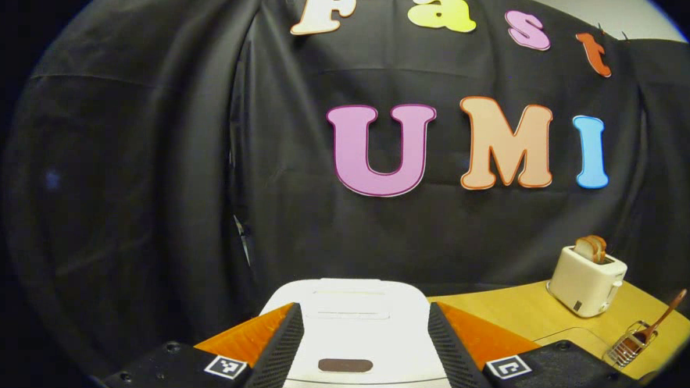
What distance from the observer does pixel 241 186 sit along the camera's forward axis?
2.244ft

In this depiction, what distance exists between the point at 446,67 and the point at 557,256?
0.814m

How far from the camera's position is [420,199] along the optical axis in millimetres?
683

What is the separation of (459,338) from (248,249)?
29.21 inches

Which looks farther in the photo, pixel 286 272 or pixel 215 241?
pixel 286 272

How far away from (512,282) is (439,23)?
1021 millimetres

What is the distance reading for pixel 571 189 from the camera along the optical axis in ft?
1.920

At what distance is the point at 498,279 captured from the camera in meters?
0.684

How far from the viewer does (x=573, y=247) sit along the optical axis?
472mm

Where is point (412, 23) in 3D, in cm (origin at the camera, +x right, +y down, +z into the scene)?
(19.6, -62.5, 59.9)

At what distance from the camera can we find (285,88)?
69.4 cm

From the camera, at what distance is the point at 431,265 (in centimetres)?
71.2

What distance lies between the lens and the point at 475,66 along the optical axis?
59.0cm

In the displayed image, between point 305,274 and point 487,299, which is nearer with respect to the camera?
point 487,299

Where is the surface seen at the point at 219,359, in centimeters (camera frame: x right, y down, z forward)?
(-5.0, 7.0, 6.5)

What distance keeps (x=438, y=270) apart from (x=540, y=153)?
54.0 centimetres

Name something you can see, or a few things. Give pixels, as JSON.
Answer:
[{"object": "wire chopstick holder", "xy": [625, 347]}, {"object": "toaster", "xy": [587, 279]}, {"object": "wooden spoon", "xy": [670, 311]}, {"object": "white rice cooker", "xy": [360, 350]}]
